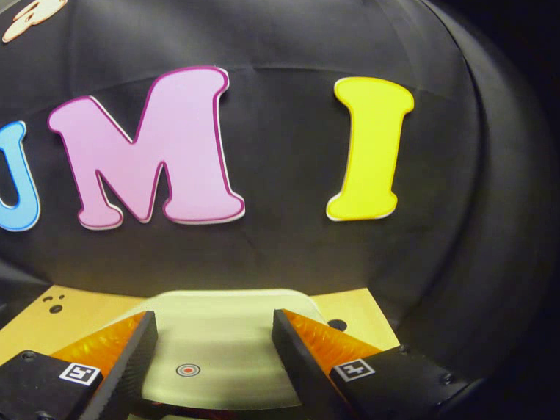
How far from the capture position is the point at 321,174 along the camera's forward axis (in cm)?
39.6

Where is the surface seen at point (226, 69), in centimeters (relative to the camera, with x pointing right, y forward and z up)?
(-6.2, 28.8, 23.9)

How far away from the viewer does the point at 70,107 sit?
250 millimetres

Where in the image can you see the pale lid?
[217, 332]

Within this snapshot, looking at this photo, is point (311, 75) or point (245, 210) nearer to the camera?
point (311, 75)

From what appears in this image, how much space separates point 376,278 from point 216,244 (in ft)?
1.419

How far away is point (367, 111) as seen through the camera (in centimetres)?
34.3

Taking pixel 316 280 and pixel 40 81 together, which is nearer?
pixel 40 81

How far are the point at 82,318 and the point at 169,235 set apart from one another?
46.6 cm

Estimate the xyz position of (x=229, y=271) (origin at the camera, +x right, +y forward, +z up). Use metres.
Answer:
(-0.106, 0.490, -0.152)

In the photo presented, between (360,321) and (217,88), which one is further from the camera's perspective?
(360,321)

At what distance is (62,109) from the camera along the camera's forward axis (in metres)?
0.246

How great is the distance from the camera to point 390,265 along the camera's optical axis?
0.545m

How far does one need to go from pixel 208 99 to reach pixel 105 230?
1.192ft

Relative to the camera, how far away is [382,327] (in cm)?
46.9

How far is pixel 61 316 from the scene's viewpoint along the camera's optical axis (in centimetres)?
41.2

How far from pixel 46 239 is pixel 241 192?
0.526m

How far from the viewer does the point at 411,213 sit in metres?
0.463
